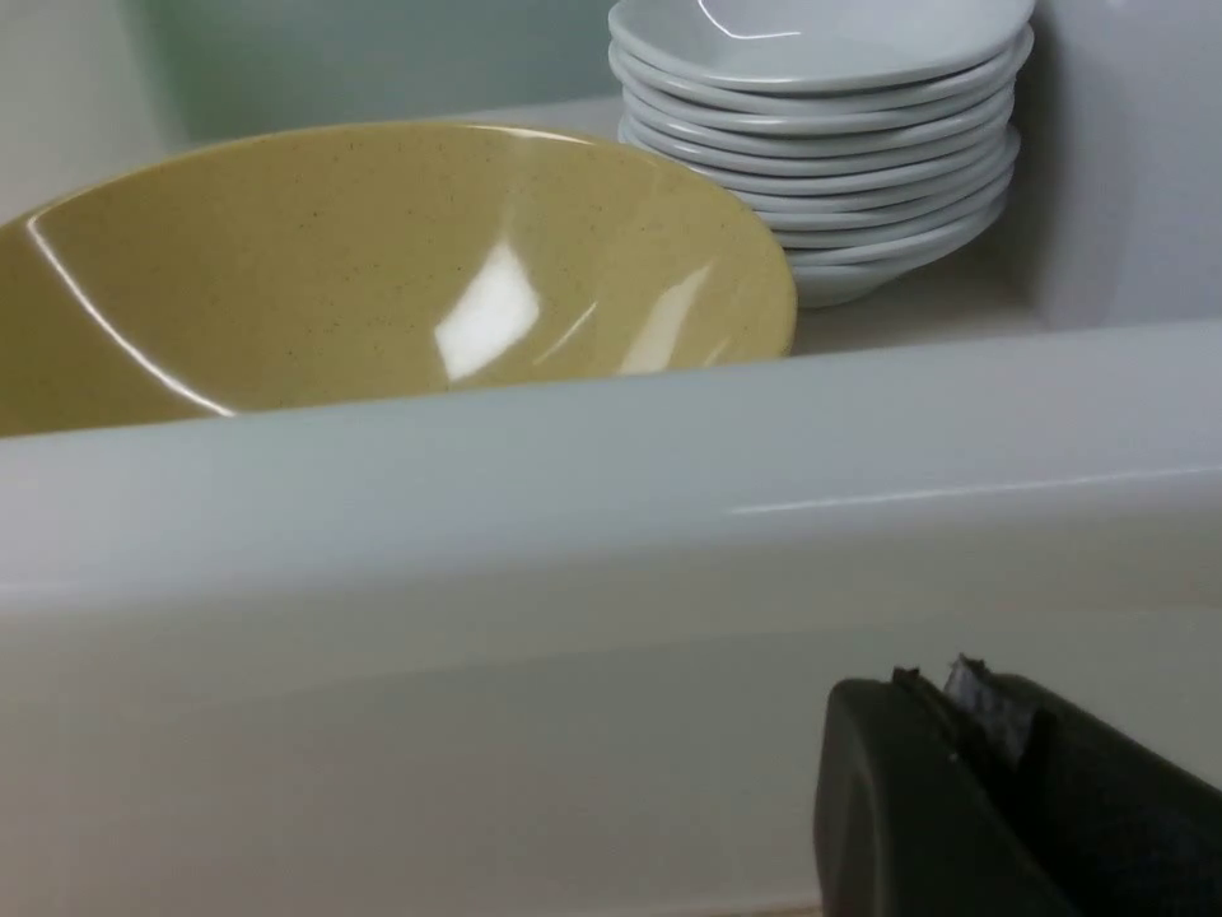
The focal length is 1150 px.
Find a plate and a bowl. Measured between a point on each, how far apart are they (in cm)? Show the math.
Plate: pixel (777, 46), depth ≈ 42.3 cm
Bowl: pixel (325, 265), depth ≈ 36.5 cm
Offset in the image plane ≈ 18.1 cm
Depth offset = 42.3 - 36.5 = 5.8 cm
Straight-line distance = √(offset in the image plane² + depth offset²) = √(18.1² + 5.8²) = 19.0 cm
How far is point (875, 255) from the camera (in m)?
0.38
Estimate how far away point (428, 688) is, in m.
0.15
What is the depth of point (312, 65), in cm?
57.8
